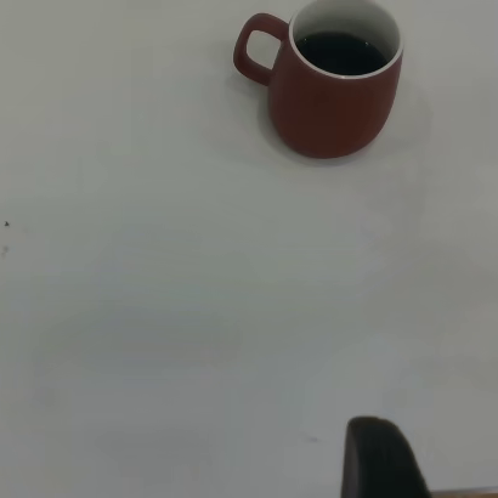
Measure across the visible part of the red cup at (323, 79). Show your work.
Real span ≈ 10.2 cm
Edges: (269, 92), (400, 62)
Span in the image = √((400 - 269)² + (92 - 62)²) = 134 px
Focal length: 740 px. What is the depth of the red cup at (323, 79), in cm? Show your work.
Distance = focal length · real span / span in the image = 740 · 10.2 / 134 = 56.3 cm
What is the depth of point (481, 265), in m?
0.535
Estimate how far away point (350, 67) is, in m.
0.561
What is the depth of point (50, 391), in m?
0.488
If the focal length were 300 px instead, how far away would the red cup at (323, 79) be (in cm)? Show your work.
Distance = focal length · real span / span in the image = 300 · 10.2 / 134 = 22.8 cm
